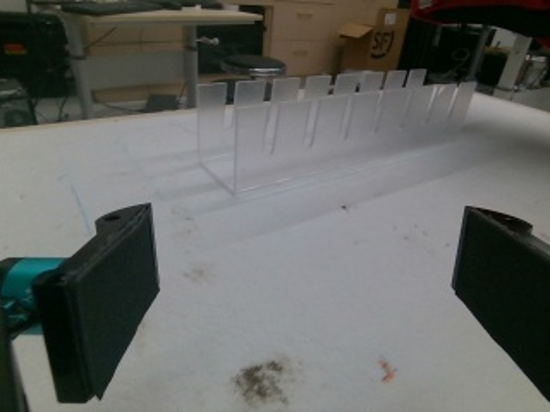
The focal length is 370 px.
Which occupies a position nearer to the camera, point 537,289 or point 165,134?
point 537,289

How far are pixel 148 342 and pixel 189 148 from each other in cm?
22.5

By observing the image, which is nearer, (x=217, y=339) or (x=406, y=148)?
(x=217, y=339)

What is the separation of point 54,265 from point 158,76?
6.808ft

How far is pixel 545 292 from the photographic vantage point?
0.070 metres

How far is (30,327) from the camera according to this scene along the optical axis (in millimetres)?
68

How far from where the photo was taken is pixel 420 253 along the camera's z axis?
0.247 meters

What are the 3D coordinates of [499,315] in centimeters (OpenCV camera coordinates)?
(5.0, 2.4, 8.4)

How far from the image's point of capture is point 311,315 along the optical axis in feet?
0.635

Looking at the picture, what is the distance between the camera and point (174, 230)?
24.6 cm

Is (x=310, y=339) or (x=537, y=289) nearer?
(x=537, y=289)

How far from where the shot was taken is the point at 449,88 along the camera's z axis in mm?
382

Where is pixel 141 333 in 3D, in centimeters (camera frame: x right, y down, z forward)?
(-6.3, 6.0, 17.4)

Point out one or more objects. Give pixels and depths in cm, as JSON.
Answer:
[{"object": "rack", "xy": [334, 121], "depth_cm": 31.1}]

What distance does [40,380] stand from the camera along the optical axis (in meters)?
0.151

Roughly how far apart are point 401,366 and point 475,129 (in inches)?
16.43

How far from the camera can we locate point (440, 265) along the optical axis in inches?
9.37

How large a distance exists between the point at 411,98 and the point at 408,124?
0.092ft
